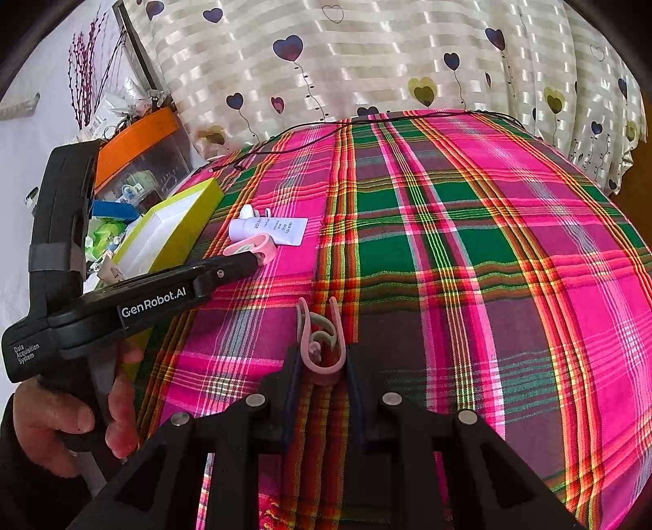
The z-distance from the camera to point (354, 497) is 0.081 meters.
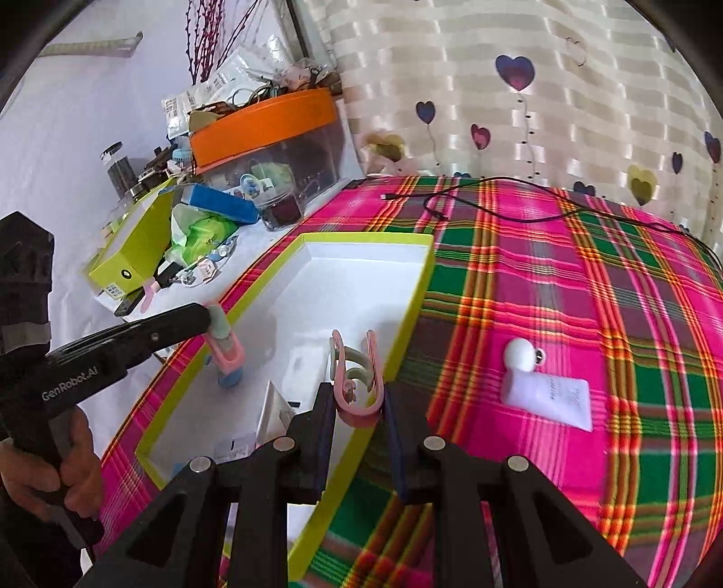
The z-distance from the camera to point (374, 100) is 0.362 meters.
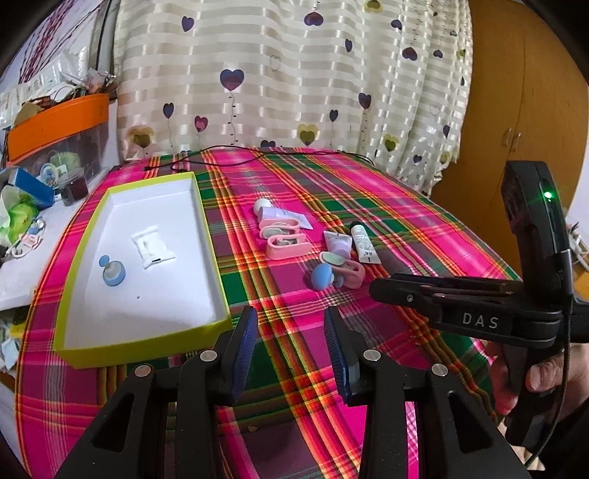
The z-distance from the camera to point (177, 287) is 0.188 meters.
